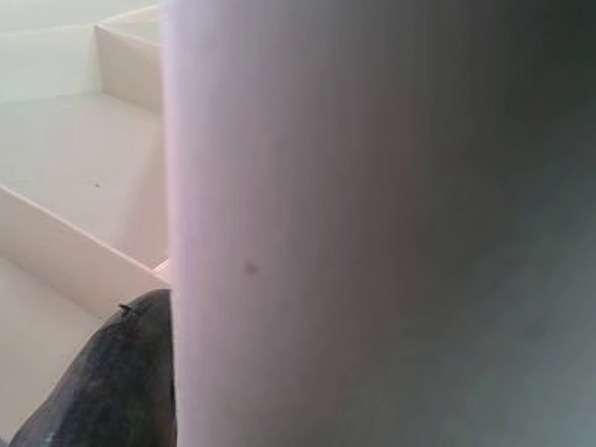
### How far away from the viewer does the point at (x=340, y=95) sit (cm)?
4.7 cm

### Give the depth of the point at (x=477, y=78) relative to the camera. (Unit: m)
0.045 m

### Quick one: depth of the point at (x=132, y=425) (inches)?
2.4 in

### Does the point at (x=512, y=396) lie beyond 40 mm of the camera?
yes

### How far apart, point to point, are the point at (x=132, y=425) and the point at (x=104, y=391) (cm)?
0.5 cm

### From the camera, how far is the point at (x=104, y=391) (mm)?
63 mm

